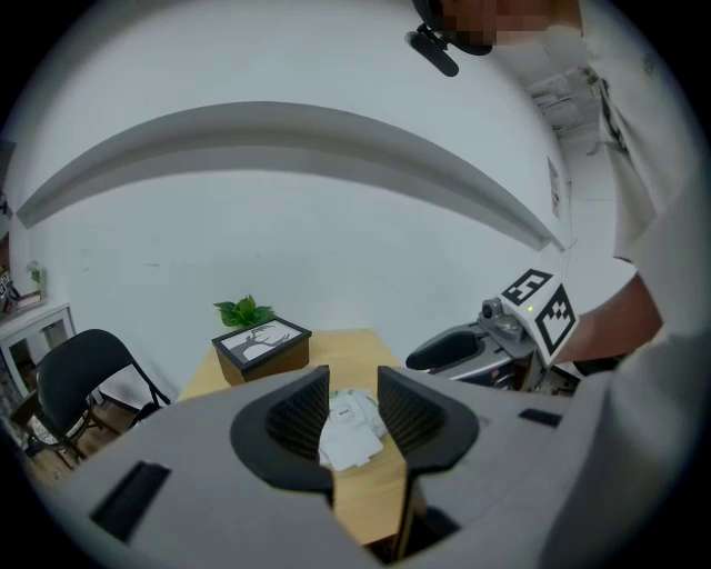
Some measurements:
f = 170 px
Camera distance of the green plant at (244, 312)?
49.8 cm

